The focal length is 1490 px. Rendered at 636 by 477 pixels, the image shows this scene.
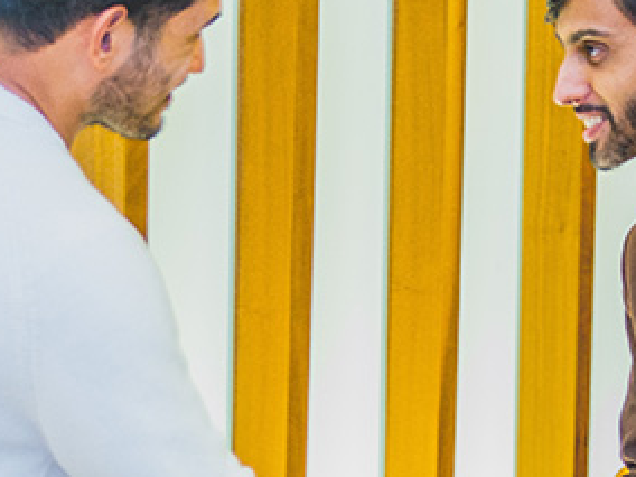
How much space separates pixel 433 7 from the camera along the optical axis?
3.07 m

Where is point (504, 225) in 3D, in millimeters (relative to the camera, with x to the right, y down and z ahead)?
(417, -30, 3297)

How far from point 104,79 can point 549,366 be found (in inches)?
76.5

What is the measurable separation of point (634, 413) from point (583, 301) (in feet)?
3.34

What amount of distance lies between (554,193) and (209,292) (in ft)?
2.86

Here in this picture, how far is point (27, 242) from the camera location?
54.0 inches

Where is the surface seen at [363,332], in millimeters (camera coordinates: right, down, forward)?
(96, 196, 3089)

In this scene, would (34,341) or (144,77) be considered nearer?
(34,341)

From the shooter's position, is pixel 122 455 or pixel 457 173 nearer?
pixel 122 455

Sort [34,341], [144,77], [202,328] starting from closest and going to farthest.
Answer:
[34,341] → [144,77] → [202,328]

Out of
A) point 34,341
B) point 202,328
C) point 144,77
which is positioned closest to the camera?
point 34,341

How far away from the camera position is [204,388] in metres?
2.89

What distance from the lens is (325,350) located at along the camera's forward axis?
120 inches

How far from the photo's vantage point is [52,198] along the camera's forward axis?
4.59 feet

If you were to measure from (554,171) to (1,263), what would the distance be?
6.92 feet

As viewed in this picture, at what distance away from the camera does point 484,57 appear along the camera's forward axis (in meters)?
3.24

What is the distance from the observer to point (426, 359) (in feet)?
10.2

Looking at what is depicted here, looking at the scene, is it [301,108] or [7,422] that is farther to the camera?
[301,108]

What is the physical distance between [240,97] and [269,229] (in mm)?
260

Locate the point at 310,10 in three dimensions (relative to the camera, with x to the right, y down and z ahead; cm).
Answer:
(-1, -44, 291)

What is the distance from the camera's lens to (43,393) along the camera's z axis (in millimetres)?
1388

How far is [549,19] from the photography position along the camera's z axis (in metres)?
2.32

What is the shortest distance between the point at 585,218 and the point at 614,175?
21 centimetres
